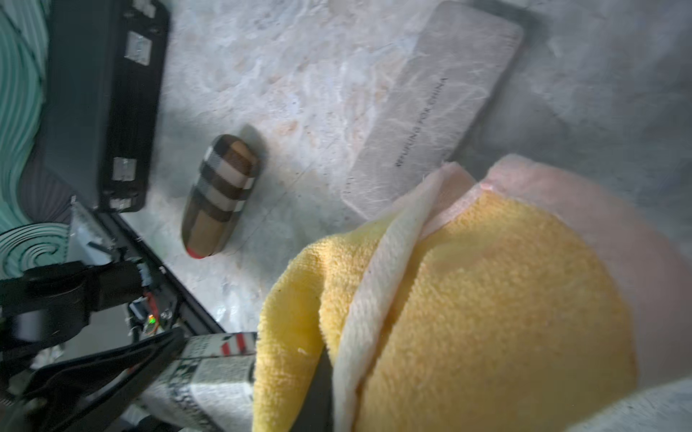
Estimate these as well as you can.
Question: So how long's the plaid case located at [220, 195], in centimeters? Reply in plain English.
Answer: The true length of the plaid case located at [220, 195], not its pixel size, is 16.1 centimetres.

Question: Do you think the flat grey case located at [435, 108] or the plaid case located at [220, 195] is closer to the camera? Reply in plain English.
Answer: Weighing the flat grey case located at [435, 108] against the plaid case located at [220, 195] for camera distance, the nearer is the flat grey case.

